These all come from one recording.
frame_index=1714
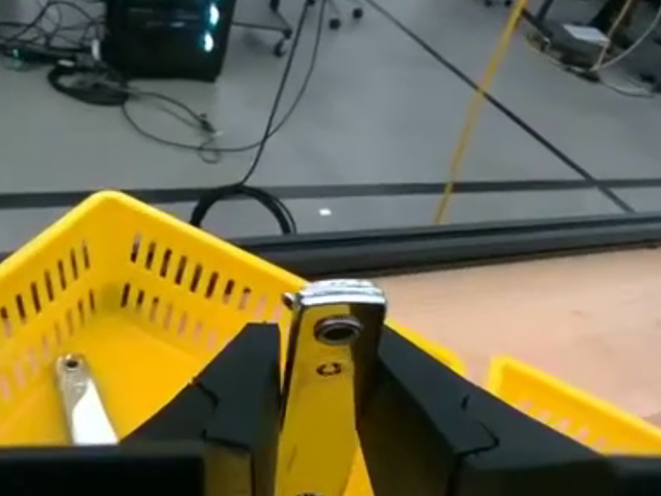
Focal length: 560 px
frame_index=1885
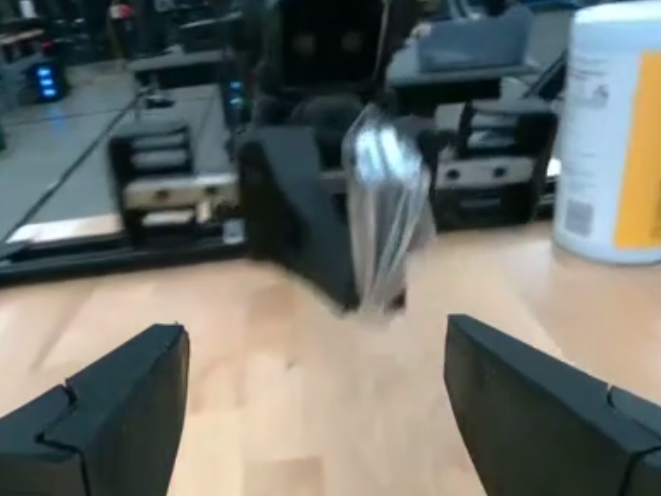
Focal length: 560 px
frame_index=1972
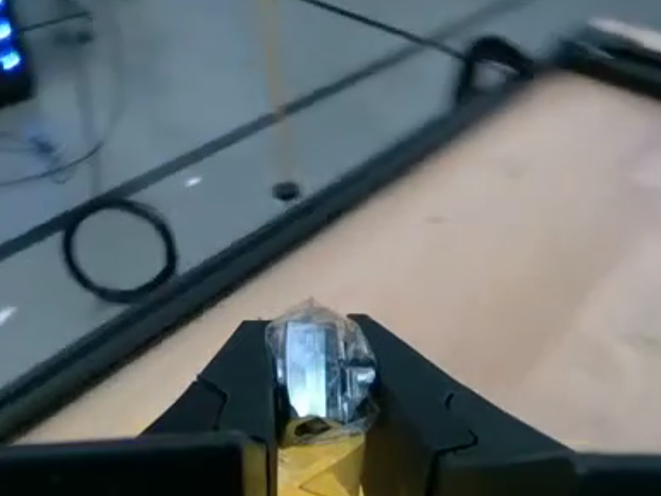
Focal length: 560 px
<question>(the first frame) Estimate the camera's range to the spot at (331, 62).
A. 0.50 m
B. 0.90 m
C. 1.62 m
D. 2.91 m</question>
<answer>D.</answer>
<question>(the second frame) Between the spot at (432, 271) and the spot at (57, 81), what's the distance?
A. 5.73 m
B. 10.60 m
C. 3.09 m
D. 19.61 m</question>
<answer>A.</answer>
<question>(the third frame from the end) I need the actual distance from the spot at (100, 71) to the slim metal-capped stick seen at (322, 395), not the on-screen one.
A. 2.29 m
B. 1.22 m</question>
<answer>A.</answer>
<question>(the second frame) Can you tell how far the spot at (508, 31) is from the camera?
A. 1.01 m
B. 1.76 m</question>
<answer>A.</answer>
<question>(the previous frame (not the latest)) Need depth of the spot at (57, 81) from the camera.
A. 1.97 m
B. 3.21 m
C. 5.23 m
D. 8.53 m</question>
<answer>C.</answer>
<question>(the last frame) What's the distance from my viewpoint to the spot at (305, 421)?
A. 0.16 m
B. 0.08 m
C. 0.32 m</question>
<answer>B.</answer>
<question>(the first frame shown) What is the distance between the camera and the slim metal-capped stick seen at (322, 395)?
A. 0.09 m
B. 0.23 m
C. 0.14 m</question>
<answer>A.</answer>
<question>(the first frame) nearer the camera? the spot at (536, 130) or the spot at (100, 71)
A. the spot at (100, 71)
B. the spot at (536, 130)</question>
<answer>A.</answer>
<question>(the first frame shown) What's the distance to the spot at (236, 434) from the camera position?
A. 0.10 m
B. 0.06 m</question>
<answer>B.</answer>
